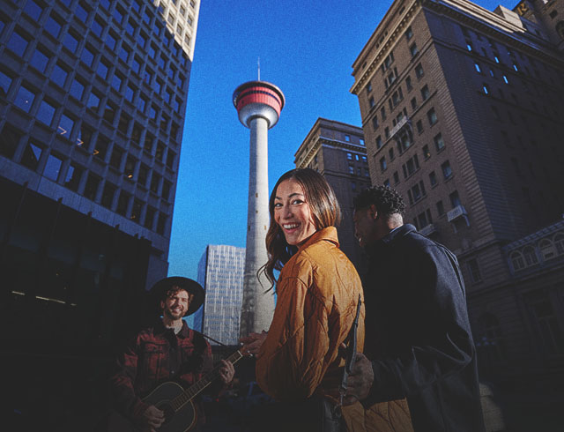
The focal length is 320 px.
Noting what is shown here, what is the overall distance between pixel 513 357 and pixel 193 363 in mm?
25190

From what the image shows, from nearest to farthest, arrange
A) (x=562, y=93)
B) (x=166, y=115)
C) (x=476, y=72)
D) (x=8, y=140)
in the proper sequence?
(x=8, y=140)
(x=166, y=115)
(x=476, y=72)
(x=562, y=93)

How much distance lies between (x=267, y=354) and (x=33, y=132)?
22.3 m

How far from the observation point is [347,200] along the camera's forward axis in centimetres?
5228

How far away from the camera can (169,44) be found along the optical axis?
31.3 metres

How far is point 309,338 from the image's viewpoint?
1349 mm

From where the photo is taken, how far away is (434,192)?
1206 inches

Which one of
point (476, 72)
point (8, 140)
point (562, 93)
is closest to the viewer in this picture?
point (8, 140)

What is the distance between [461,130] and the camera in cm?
2838

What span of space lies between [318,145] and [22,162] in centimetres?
4647

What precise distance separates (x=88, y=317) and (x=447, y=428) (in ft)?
61.7

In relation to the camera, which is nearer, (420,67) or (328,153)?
(420,67)

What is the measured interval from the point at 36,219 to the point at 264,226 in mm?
25350

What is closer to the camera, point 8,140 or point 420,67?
point 8,140

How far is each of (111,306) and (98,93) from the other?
1480 cm

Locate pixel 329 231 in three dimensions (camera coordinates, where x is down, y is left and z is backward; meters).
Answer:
(0.09, -0.28, -1.88)

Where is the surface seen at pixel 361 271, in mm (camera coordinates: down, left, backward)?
(7796, -11110, -44812)

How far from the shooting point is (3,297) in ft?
43.1

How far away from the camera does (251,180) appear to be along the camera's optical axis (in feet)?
138

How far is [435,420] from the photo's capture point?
159 centimetres

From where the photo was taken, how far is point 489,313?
78.5ft

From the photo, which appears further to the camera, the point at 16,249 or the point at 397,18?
the point at 397,18

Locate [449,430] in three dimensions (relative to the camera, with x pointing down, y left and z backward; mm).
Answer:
(1075, -841, -1611)
